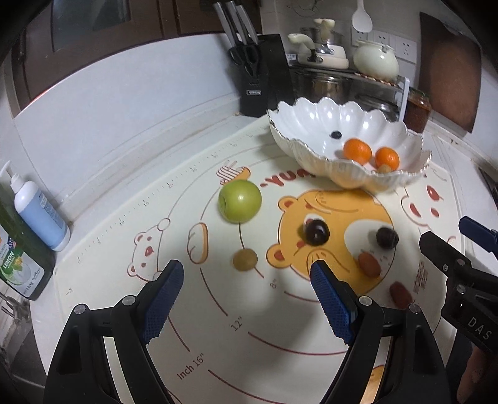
Query: If the camera fired its flash, would the black knife block at (261, 93) catch less of that light than the green apple?
Result: yes
Query: If this photo were flipped upside down, would the green apple appear above the black knife block at (261, 93)?
Result: yes
